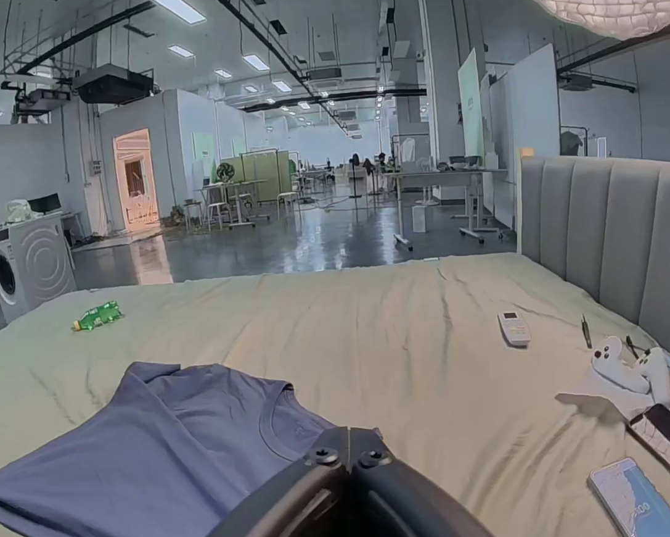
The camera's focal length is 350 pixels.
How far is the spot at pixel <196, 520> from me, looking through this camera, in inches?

12.3 in

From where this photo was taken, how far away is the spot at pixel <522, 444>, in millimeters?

374 mm

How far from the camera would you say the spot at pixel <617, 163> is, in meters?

0.593 m

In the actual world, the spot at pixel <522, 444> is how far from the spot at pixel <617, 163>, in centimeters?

64.8 cm

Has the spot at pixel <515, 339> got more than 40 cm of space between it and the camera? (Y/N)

Y

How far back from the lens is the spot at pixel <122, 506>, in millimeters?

320 mm

